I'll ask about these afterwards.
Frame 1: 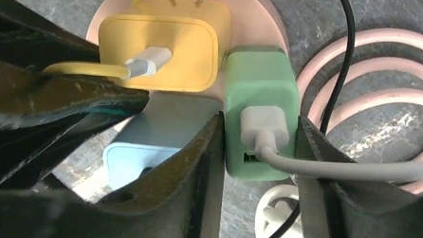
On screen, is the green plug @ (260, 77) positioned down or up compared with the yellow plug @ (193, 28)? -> down
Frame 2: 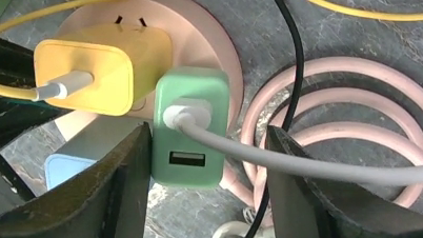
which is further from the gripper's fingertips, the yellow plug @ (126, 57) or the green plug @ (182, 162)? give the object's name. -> the yellow plug
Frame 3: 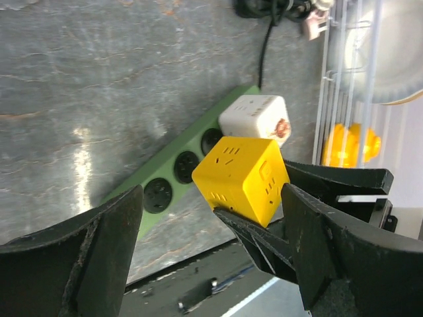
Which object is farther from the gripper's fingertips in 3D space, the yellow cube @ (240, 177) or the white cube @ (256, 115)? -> the white cube
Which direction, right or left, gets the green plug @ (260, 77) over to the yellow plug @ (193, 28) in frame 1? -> left
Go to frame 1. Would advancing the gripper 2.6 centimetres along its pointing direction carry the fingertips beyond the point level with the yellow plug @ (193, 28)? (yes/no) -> yes
